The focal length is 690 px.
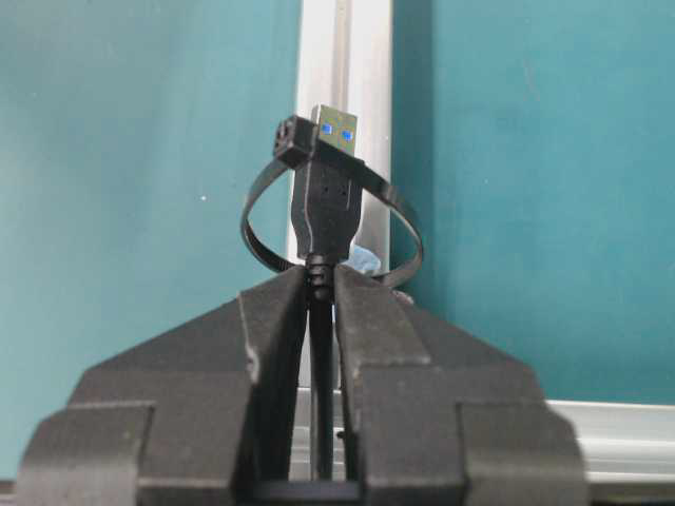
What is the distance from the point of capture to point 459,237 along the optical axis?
0.231 metres

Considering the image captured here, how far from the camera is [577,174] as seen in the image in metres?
0.244

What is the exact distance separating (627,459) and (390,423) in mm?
142

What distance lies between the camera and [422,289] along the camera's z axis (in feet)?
0.733

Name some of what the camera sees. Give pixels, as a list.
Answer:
- wire (325,210)

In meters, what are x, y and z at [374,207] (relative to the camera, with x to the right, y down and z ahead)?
(0.012, -0.016, 0.202)

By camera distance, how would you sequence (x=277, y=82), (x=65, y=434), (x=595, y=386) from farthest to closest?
(x=277, y=82), (x=595, y=386), (x=65, y=434)

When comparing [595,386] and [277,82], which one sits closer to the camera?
[595,386]

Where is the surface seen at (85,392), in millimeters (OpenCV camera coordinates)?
(-27, 14, 75)

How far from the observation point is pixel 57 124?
0.232 metres

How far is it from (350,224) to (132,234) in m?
0.090

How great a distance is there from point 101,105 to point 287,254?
0.086m

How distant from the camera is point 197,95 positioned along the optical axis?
24.0 cm

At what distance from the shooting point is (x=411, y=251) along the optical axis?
22.7 cm

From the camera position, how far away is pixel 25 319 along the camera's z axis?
208 mm

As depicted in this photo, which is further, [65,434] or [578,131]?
[578,131]

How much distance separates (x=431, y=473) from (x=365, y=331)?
35mm

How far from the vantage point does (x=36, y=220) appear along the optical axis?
219 mm
